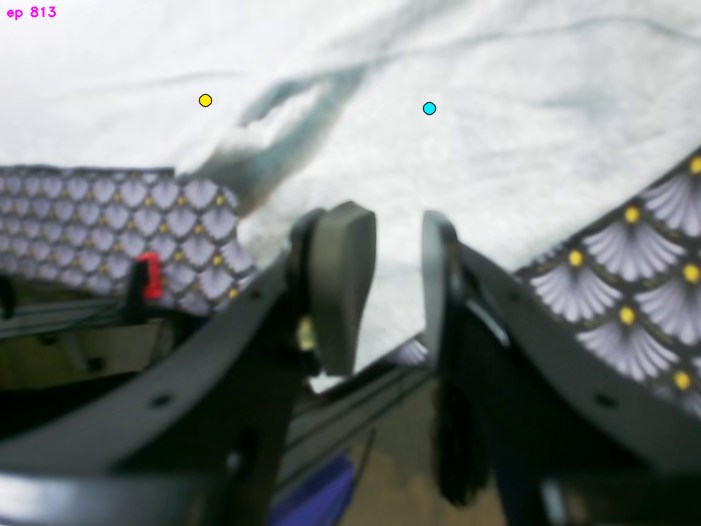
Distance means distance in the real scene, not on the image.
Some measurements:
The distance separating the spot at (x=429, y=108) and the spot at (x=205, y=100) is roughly 18.1 cm.
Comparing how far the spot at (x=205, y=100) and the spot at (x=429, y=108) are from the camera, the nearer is the spot at (x=429, y=108).
